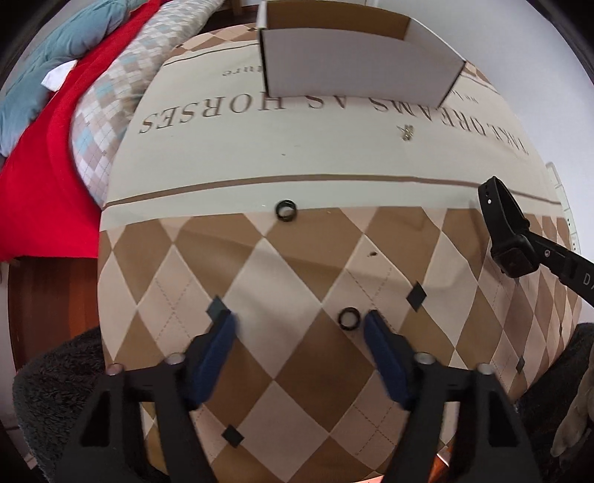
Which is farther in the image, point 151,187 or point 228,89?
point 228,89

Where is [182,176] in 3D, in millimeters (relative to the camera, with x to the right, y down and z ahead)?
(-85, -55, 145)

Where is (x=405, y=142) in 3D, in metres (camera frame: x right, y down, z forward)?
(0.088, -0.090, 0.157)

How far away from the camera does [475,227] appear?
14.1 cm

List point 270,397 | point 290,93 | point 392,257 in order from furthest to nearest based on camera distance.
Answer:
1. point 290,93
2. point 392,257
3. point 270,397

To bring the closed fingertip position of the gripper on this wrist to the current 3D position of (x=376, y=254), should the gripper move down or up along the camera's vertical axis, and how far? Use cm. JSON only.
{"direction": "up", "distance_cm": 3.3}

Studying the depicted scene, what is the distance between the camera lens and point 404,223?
0.14m

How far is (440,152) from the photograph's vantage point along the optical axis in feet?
0.52

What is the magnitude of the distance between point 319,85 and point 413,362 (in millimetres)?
205

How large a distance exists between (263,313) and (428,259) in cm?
11.1

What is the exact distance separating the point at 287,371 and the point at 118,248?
0.15 meters

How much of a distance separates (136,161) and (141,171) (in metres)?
0.02

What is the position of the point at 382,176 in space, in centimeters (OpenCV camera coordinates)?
(5.9, -5.4, 14.7)

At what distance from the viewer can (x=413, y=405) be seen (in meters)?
0.06

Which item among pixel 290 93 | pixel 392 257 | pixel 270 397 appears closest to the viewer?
pixel 270 397

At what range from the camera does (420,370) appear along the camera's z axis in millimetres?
67

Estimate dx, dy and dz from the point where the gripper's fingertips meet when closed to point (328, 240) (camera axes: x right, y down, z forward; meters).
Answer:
(0.018, -0.042, 0.004)

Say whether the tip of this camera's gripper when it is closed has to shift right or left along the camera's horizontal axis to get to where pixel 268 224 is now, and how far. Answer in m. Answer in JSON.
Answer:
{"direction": "left", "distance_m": 0.018}

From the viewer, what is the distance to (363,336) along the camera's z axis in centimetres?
12.0

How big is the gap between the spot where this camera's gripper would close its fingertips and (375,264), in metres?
0.05

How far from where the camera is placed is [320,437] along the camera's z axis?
10.6 centimetres

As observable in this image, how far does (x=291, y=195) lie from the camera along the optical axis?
0.464ft

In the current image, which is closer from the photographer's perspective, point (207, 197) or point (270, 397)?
point (270, 397)

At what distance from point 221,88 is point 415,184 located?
197 mm

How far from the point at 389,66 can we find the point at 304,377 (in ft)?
0.78

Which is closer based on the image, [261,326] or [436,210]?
[261,326]

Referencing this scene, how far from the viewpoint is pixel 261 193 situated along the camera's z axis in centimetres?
14.2
